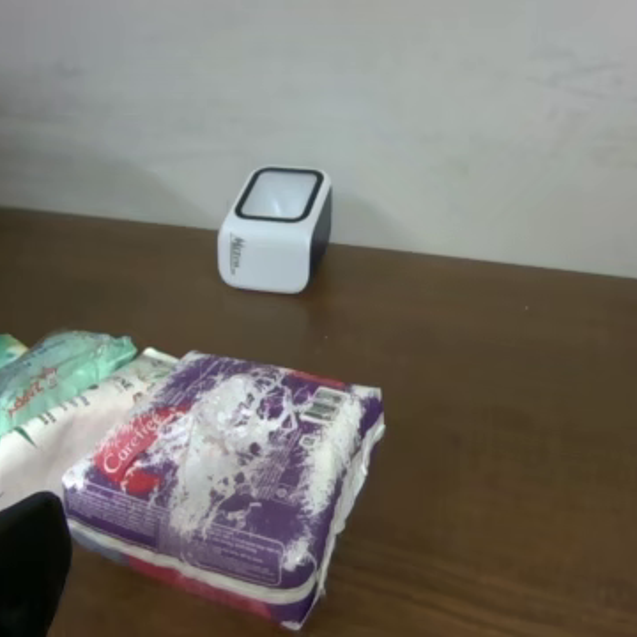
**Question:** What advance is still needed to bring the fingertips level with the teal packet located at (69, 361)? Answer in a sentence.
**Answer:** Counting only the direction the gripper points, the teal packet located at (69, 361) is ahead of the jaw tips by 24.5 cm.

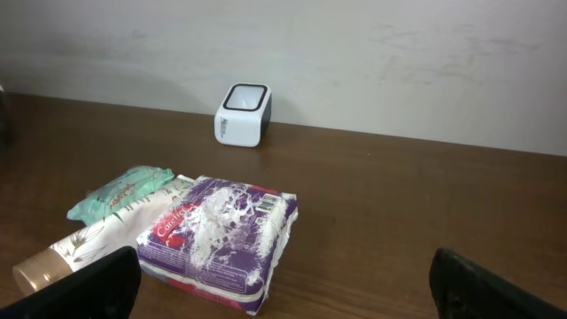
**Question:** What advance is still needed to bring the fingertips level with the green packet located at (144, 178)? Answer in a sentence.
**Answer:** Counting only the direction the gripper points, the green packet located at (144, 178) is ahead of the jaw tips by 25.3 cm.

